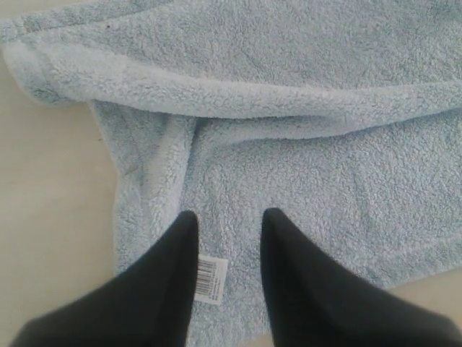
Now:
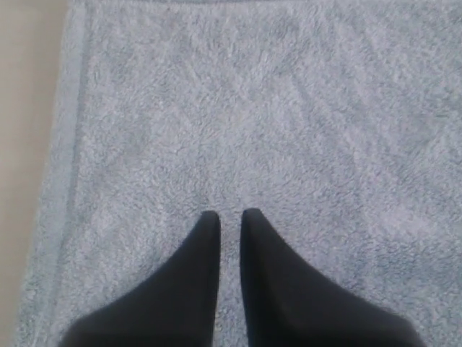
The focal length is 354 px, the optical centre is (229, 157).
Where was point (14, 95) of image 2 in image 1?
out of view
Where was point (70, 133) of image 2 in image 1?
out of view
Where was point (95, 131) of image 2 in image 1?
out of view
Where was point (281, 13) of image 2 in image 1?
out of view
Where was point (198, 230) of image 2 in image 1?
on the gripper
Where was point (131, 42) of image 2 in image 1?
out of view
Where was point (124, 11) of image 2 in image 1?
out of view
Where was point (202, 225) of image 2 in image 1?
on the gripper
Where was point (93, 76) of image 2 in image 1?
out of view
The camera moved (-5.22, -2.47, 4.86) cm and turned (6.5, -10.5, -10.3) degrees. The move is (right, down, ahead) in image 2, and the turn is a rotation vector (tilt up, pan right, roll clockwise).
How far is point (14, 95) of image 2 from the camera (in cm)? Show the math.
In image 1: out of view, so can't triangulate
Estimated depth ≈ 26.1 cm
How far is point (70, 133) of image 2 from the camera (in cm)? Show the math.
In image 1: out of view, so can't triangulate
Estimated depth ≈ 24.9 cm
